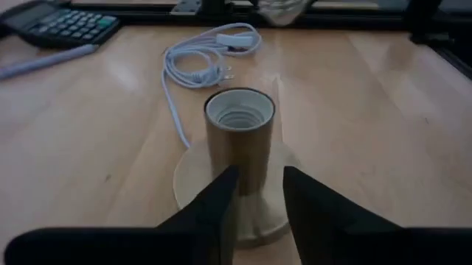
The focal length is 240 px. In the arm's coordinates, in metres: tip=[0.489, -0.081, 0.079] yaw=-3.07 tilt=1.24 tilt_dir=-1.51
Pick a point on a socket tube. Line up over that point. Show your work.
Socket tube: pixel (239, 140)
Where the gripper would land: (253, 237)
Gap right in the image ~ -0.009 m
Gap up in the image ~ 0.015 m
Image right, in the arm's axes = (cos(yaw), sin(yaw)) = (cos(-3.07), sin(-3.07)) = (-0.997, -0.072)
Image up, in the arm's axes = (-sin(yaw), cos(yaw)) = (0.072, -0.997)
Move = gap right * image right + gap up * image up = -0.009 * (-0.997, -0.072) + 0.015 * (0.072, -0.997) = (0.010, -0.014) m
Target = tip + move = (0.489, -0.081) + (0.010, -0.014) = (0.499, -0.095) m
Length of the move = sqrt(0.010**2 + (-0.014)**2) = 0.017 m
Lined up before moving (within 0.02 m)? 0.017 < 0.02, so yes
